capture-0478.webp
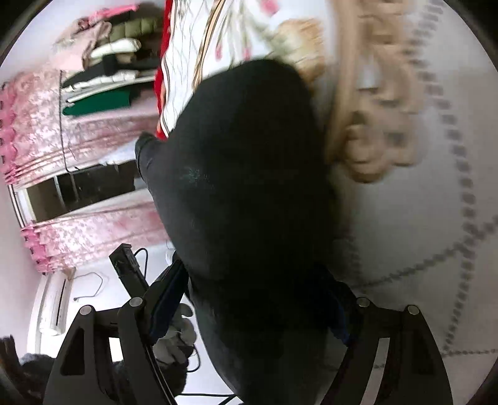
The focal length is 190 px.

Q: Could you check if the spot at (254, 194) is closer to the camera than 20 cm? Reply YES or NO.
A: YES
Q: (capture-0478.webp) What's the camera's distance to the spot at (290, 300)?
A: 8 cm
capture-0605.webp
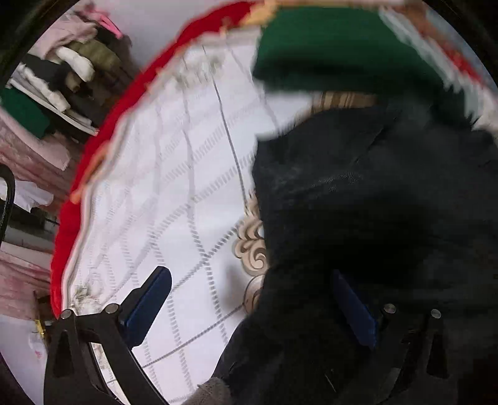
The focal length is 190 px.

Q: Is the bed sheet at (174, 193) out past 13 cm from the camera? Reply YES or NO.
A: YES
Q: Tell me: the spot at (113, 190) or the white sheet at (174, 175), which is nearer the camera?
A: the white sheet at (174, 175)
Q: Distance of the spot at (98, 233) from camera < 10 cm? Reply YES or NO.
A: NO
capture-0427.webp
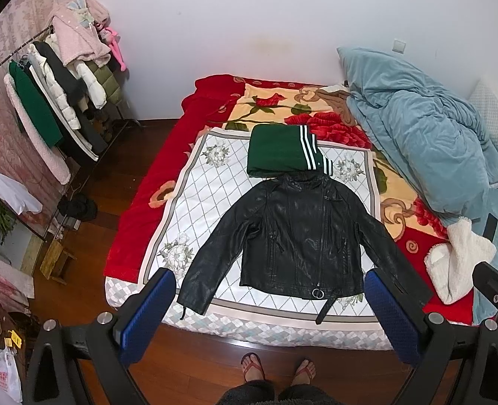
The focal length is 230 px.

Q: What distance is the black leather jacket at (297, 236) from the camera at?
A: 81 cm
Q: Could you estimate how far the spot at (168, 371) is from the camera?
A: 93 cm
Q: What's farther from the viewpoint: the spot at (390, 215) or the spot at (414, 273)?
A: the spot at (390, 215)
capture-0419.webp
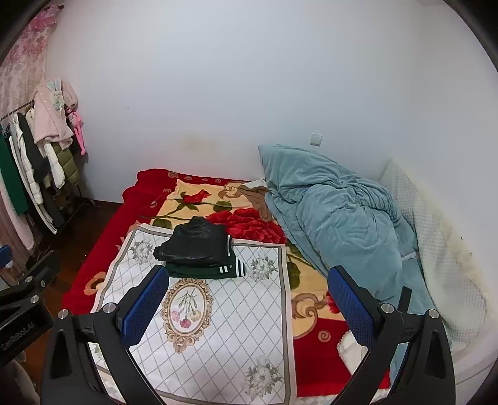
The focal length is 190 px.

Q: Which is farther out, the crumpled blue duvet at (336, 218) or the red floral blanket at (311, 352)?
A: the crumpled blue duvet
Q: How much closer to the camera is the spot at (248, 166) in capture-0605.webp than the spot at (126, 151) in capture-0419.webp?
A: 116 cm
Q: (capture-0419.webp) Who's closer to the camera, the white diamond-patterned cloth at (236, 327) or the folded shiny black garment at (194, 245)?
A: the white diamond-patterned cloth
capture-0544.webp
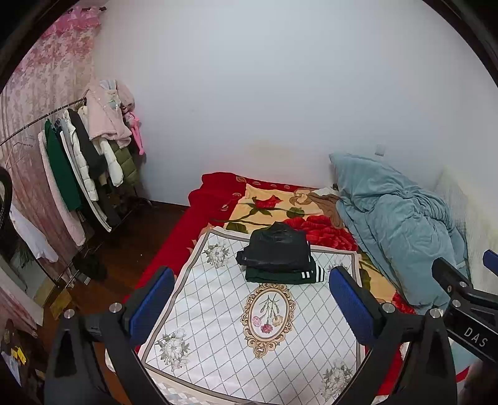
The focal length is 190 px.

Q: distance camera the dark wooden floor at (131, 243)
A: 153 cm
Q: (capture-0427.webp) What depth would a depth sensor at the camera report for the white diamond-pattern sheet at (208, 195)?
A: 96 cm
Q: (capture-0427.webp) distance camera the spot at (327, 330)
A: 63 cm
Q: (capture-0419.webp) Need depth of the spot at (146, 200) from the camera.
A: 118 cm
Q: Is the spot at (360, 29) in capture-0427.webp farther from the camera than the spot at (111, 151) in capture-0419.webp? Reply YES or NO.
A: NO
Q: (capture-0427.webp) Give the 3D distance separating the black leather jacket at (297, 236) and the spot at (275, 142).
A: 45 cm
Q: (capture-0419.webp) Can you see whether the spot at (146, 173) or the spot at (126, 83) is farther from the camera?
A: the spot at (146, 173)
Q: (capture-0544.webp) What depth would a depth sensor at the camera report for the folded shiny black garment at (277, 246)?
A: 90 cm
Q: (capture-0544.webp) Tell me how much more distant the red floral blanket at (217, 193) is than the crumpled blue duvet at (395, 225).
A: 59 cm
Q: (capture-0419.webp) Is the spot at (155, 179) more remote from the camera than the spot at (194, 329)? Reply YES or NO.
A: YES
